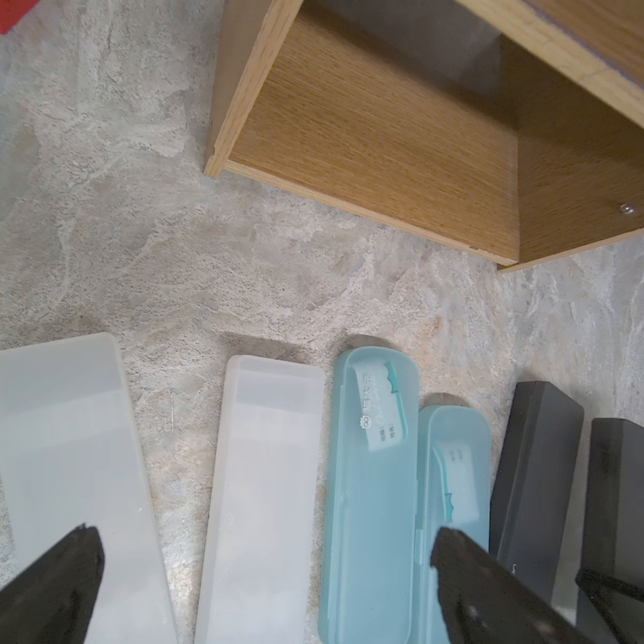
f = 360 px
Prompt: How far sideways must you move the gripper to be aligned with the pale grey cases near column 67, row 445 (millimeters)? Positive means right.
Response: -109

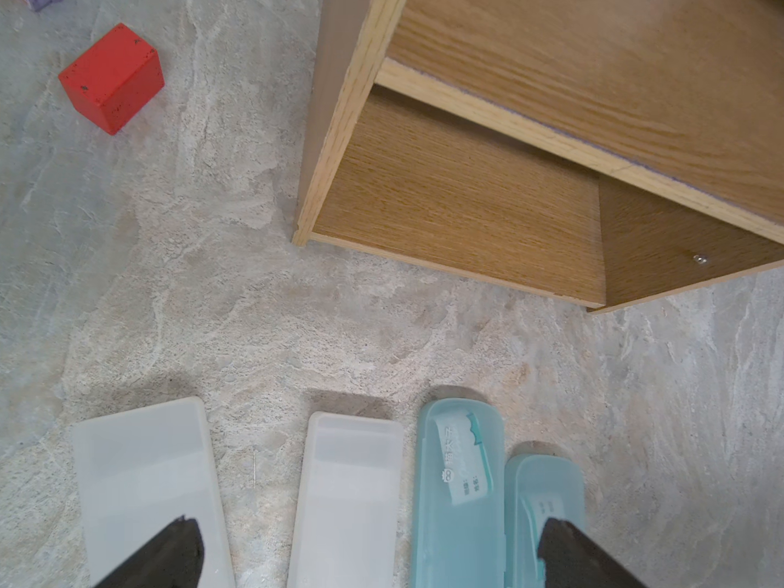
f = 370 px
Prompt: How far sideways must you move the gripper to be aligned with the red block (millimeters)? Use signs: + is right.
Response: -169

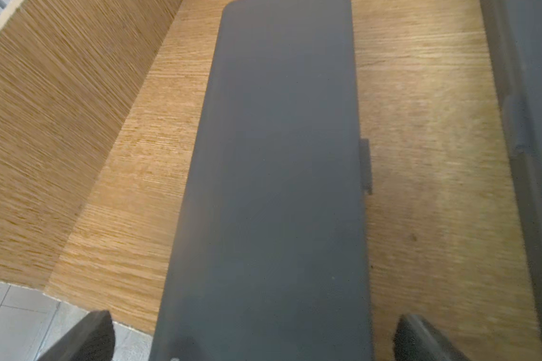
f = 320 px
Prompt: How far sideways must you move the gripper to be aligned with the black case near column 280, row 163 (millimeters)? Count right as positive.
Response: +9

